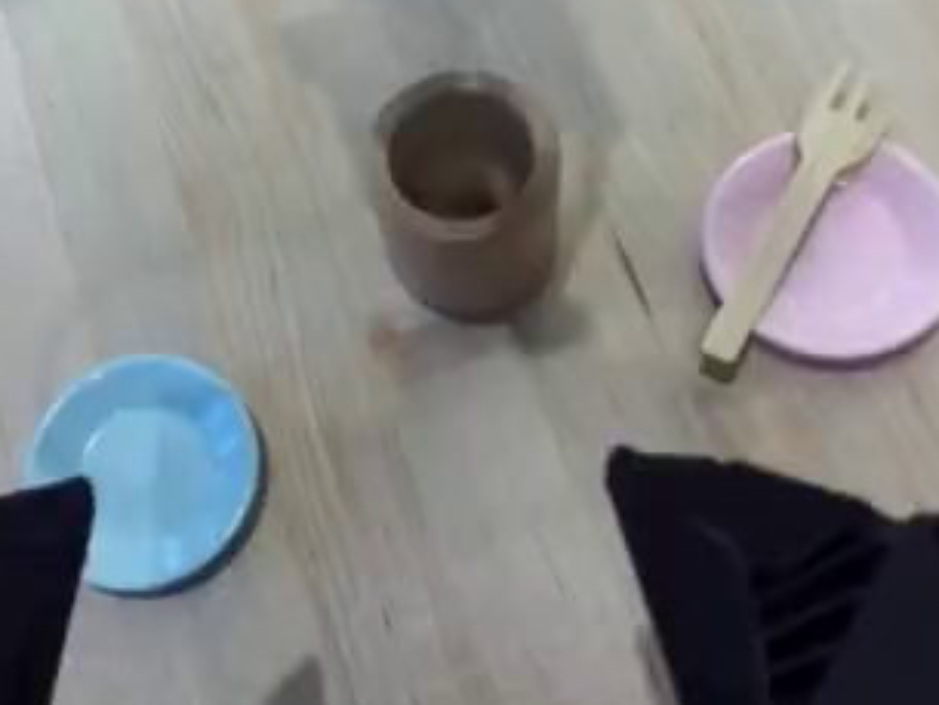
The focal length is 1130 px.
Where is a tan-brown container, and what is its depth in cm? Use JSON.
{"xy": [460, 195], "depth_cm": 38.2}
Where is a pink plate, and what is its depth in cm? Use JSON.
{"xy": [854, 253], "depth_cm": 35.8}
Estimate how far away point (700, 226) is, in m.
0.37
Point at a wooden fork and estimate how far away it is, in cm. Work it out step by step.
Position in the image: (789, 232)
Endpoints: (716, 380), (866, 80)
Size in pixels = sqrt((866 - 716)**2 + (380 - 80)**2) = 335 px
Actual size ~ 11.2 cm
Depth = focal length * actual size / size in pixels = 1130 * 11.2 / 335 = 37.8 cm
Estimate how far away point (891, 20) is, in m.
0.39
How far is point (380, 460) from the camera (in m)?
0.37
